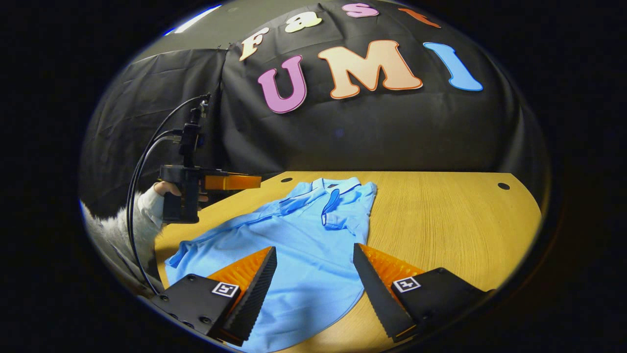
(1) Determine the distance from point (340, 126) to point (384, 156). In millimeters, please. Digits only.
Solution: 223
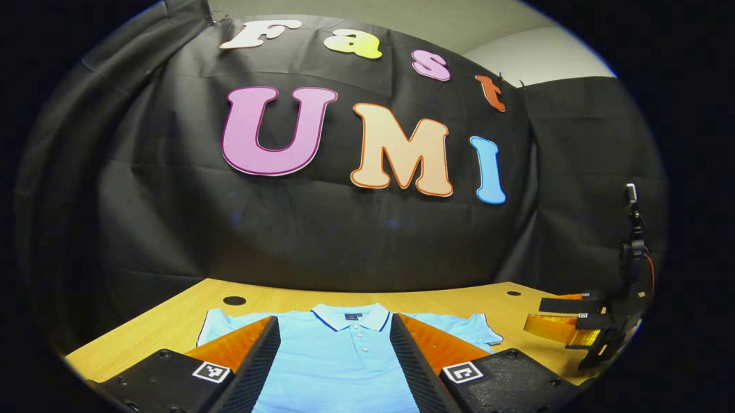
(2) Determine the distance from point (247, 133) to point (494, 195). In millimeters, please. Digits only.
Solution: 785
